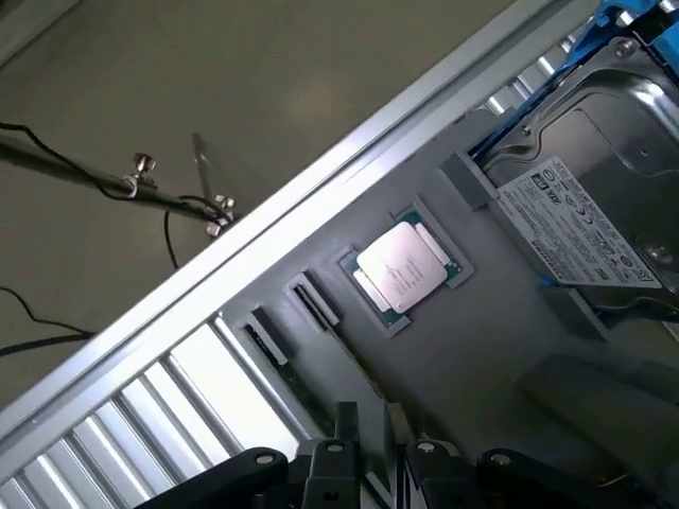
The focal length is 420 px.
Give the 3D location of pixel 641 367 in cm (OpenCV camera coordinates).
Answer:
(17.6, 6.3, 24.0)

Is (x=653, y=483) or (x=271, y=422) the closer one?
(x=653, y=483)

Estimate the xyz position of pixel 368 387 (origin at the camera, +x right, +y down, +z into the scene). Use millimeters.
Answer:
(18, 76, 247)

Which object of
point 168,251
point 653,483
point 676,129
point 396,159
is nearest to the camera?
point 676,129

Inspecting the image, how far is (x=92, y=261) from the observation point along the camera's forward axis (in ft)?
3.645

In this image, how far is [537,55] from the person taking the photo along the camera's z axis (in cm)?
25.8

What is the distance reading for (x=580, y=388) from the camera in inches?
7.66

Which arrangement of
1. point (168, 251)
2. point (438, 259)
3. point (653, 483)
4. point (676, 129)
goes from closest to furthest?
point (676, 129) → point (653, 483) → point (438, 259) → point (168, 251)

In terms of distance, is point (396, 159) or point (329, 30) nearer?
point (396, 159)

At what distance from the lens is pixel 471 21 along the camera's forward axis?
3.554 ft

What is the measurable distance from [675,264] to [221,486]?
0.151 metres

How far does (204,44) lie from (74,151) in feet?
1.509

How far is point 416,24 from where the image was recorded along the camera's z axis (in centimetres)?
109.3

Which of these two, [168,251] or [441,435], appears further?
[168,251]

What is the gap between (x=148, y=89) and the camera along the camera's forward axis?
1127mm

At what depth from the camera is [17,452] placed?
26.3 cm

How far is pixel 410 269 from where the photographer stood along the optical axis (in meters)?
0.236

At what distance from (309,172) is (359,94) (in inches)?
36.06

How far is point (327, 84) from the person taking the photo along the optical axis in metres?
1.100

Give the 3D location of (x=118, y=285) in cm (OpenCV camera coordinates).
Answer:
(-58.4, 7.0, 110.0)

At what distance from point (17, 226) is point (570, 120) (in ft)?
4.542

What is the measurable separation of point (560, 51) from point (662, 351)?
0.191 meters

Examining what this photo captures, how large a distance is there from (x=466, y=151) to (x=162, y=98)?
1126mm
